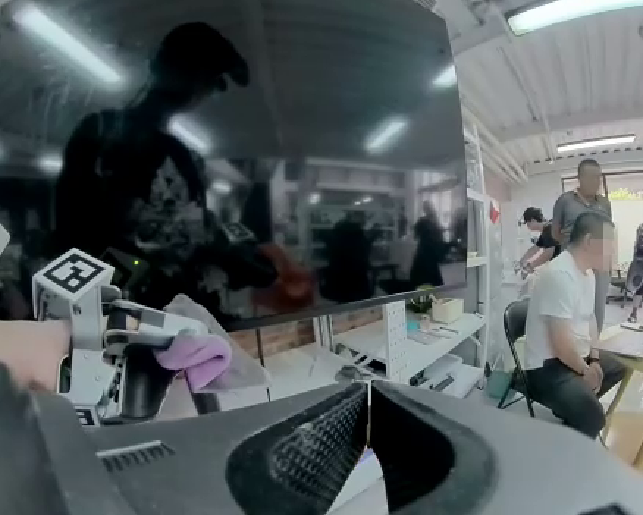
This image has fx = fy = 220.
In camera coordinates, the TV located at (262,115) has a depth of 286 mm.
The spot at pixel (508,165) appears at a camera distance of 3088 mm.
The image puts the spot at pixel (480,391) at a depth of 1290 mm.
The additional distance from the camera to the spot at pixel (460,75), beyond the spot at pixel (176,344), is 1569 mm.
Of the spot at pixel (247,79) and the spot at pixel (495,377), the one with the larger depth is the spot at pixel (495,377).
